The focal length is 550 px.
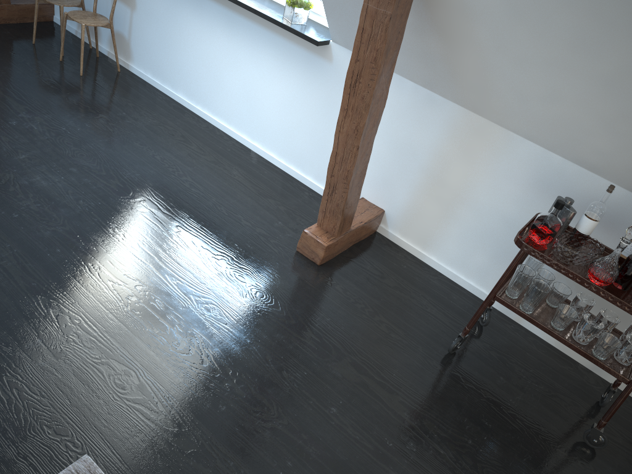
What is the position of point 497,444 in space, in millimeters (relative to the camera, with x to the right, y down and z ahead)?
(790, 903, 2387)

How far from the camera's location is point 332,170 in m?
2.83

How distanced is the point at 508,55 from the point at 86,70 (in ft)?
10.7

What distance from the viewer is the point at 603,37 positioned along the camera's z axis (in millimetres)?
1948

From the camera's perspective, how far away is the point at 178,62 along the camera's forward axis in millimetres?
4089

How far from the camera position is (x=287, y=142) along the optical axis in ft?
12.2

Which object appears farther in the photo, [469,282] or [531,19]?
[469,282]

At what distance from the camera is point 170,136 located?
3774 millimetres

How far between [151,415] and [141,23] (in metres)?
3.21

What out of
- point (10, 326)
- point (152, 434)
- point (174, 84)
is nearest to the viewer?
point (152, 434)

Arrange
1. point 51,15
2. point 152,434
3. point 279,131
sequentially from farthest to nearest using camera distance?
point 51,15 > point 279,131 > point 152,434

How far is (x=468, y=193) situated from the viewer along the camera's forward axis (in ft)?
9.97

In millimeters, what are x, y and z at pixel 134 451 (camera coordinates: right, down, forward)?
(-646, 762, 1944)

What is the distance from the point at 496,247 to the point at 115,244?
80.3 inches

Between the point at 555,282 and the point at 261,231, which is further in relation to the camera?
the point at 261,231

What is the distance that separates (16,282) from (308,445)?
4.79ft

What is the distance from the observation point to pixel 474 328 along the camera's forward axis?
297cm

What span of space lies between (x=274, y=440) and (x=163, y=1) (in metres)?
3.25

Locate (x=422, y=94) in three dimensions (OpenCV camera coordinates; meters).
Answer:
(0.58, -0.78, 3.00)

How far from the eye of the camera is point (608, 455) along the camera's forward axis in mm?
2500

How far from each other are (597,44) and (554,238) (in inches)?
34.6

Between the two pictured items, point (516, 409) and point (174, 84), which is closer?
point (516, 409)

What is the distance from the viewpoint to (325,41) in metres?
3.20
